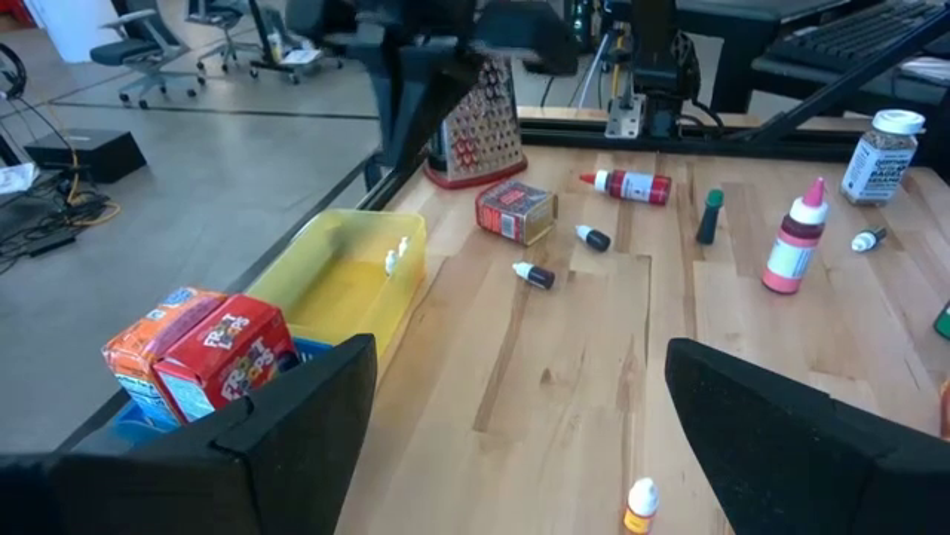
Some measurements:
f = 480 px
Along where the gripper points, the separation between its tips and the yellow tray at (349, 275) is 362 millimeters.
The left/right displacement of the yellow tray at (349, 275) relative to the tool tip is 144 millimeters left.
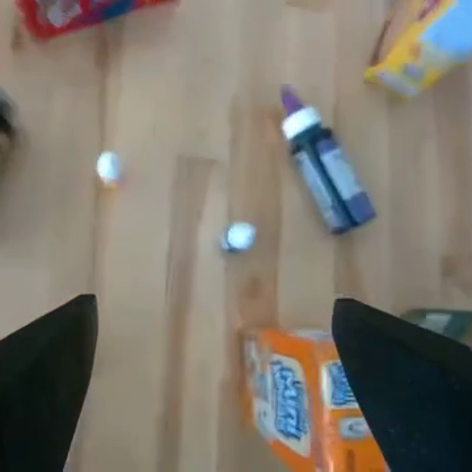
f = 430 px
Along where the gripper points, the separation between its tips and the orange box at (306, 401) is 76 millimeters.
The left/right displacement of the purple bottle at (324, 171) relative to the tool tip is 95 millimeters right.
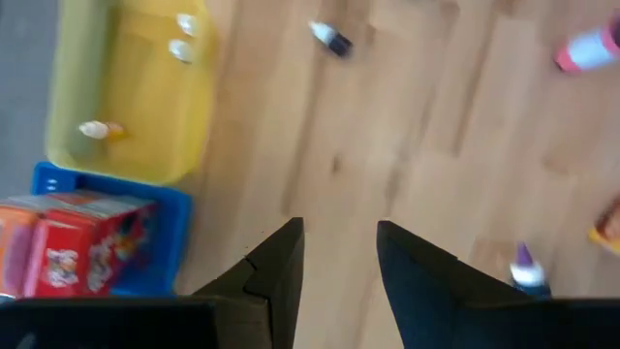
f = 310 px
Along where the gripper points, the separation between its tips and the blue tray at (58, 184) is 201 millimeters.
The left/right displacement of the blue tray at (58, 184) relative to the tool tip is 273 millimeters left.
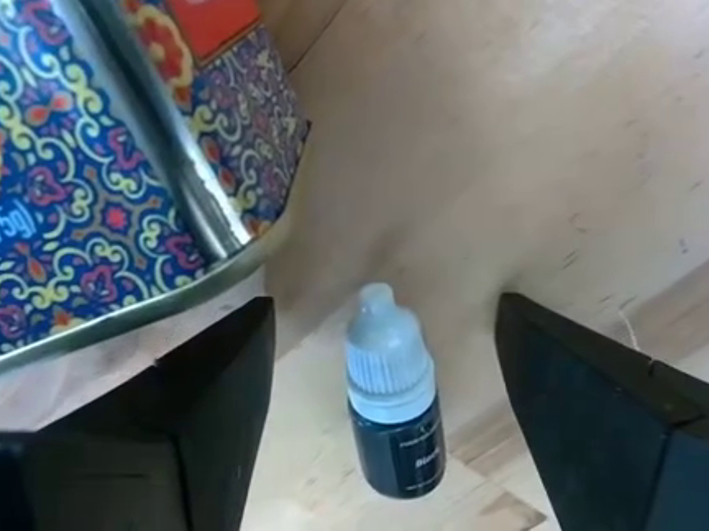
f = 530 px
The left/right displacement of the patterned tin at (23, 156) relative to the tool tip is 40 millimeters left.
